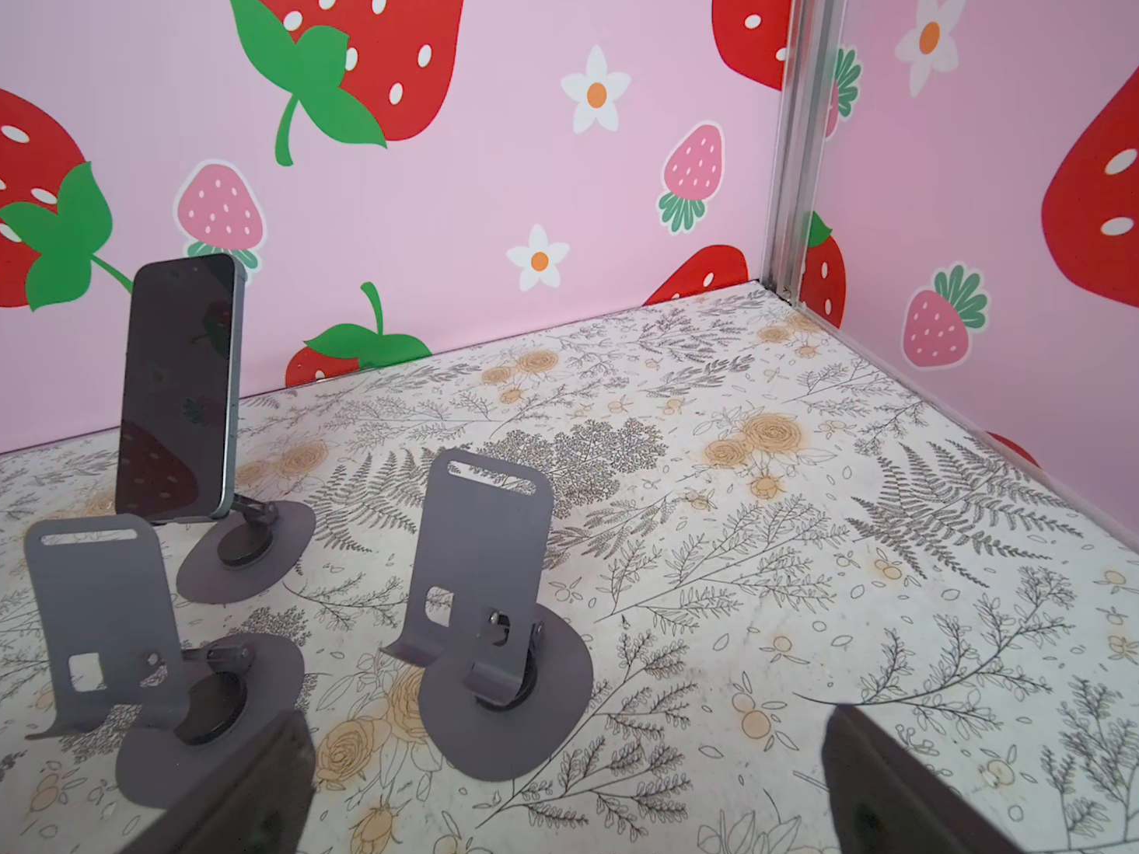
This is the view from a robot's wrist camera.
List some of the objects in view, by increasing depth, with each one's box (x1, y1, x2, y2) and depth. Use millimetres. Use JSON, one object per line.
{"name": "gray phone stand", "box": [383, 449, 593, 781], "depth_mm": 206}
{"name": "gray phone stand", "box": [24, 514, 303, 808], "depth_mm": 213}
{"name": "black smartphone", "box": [115, 253, 246, 522], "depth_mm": 297}
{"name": "gray phone stand", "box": [176, 494, 316, 605], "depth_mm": 341}

